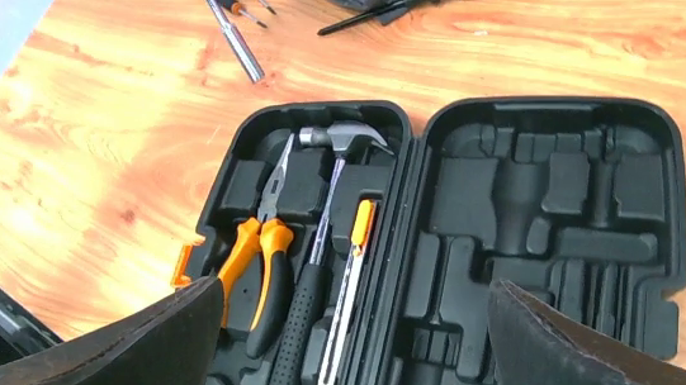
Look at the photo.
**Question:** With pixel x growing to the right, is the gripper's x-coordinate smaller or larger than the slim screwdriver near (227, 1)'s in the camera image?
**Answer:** larger

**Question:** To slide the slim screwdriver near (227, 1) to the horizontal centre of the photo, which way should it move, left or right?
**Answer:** right

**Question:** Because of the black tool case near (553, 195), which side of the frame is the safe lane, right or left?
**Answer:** left

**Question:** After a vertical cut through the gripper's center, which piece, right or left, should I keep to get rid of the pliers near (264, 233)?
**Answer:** right

